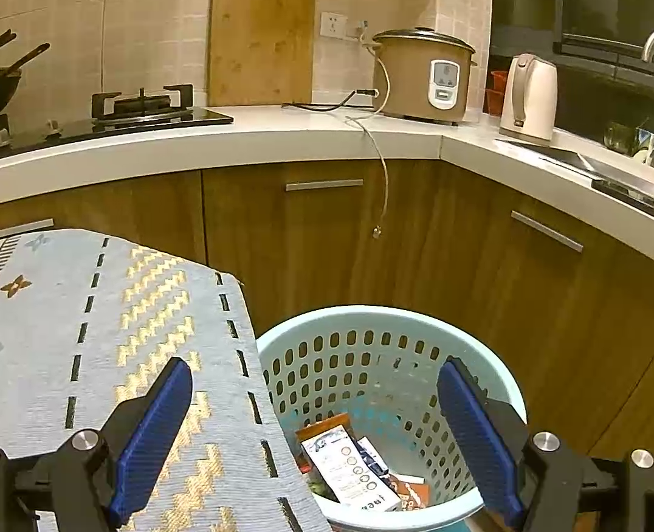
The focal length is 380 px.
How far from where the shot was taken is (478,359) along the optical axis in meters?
0.370

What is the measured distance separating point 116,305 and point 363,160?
0.471 metres

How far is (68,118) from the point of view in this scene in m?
0.790

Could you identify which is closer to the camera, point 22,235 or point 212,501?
point 212,501

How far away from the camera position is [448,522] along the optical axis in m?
0.202

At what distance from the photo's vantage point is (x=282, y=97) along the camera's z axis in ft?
3.401

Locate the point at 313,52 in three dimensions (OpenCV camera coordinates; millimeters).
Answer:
(-37, -666, 1037)

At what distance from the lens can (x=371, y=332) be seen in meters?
0.438

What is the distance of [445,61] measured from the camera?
0.776 m

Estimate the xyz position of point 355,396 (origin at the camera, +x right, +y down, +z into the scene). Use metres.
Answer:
(0.038, 0.170, 0.470)

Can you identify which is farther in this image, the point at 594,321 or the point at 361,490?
the point at 594,321

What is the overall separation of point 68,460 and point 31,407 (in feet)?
0.637

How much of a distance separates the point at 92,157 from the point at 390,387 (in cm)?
49.5

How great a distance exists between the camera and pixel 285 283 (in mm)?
671

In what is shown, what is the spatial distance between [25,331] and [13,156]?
353mm

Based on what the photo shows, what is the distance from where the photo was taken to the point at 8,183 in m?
0.358

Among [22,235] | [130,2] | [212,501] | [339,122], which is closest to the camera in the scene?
[212,501]
